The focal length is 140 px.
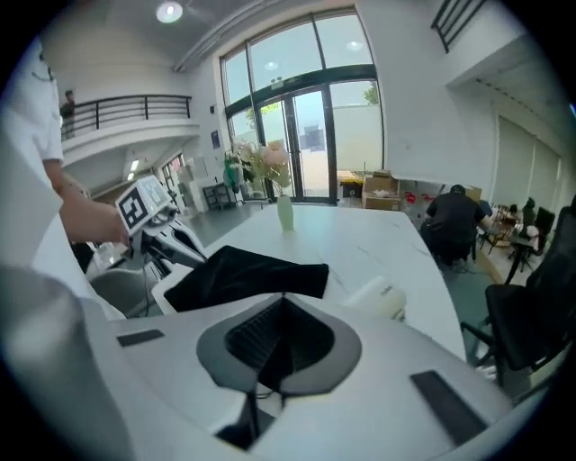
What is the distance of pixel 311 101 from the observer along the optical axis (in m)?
2.120

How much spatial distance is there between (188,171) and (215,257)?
15.201ft

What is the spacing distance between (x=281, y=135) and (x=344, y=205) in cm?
208.4

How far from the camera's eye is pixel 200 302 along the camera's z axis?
24.7 cm

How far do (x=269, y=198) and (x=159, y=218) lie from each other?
3.413 meters

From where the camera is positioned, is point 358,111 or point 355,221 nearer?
point 355,221

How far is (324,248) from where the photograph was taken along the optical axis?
375 mm

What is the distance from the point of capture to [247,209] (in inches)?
134.16

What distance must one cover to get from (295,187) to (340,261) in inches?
116.26

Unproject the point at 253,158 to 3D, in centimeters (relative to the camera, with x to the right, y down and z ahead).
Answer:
(-10.0, -20.7, 38.6)

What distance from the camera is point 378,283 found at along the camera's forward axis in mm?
174

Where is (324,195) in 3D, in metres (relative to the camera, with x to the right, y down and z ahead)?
(0.861, -0.663, 2.947)

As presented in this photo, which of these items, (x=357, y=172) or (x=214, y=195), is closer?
(x=357, y=172)

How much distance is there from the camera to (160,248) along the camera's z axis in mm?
186

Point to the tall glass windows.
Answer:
(306, 116)

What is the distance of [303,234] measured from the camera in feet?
1.511

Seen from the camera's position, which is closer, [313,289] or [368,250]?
[313,289]

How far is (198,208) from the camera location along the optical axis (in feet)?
12.651
